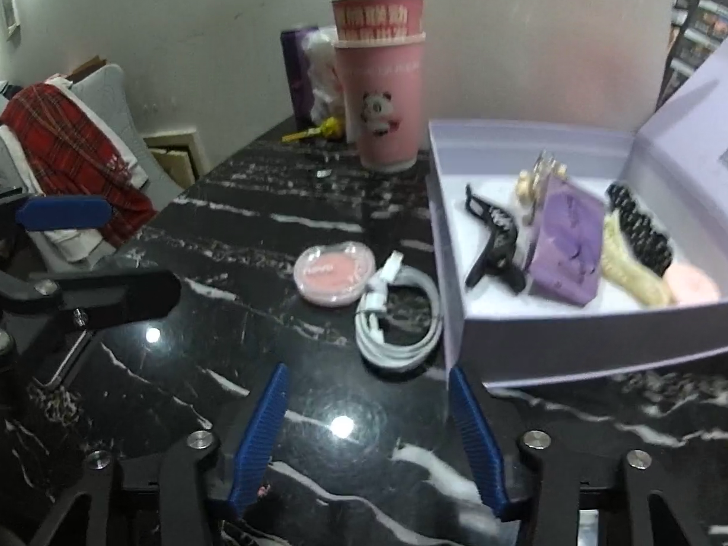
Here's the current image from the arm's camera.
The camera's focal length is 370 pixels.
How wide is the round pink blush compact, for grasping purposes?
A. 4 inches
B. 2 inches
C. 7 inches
B
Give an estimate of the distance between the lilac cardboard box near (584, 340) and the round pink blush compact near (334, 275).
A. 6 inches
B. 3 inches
A
